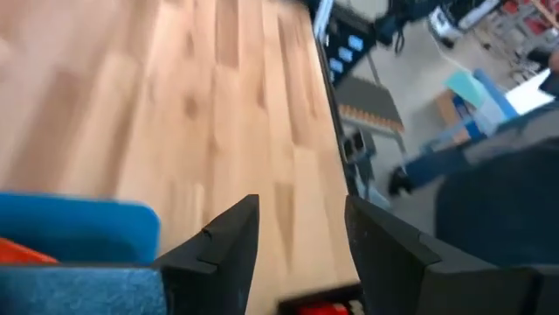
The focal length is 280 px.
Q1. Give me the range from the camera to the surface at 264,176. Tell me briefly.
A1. Estimated at 37 centimeters.

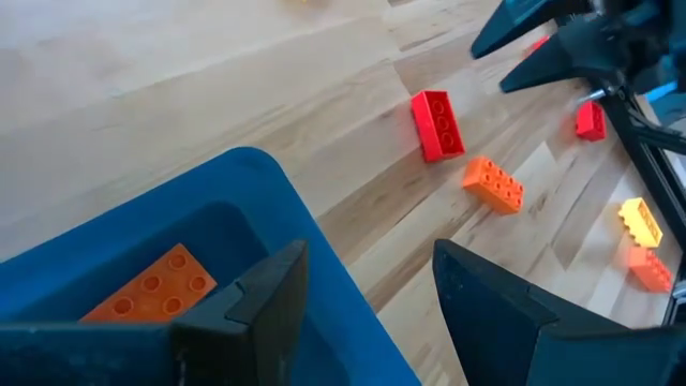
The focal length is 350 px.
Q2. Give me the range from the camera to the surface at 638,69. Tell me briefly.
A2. Estimated at 22 centimeters.

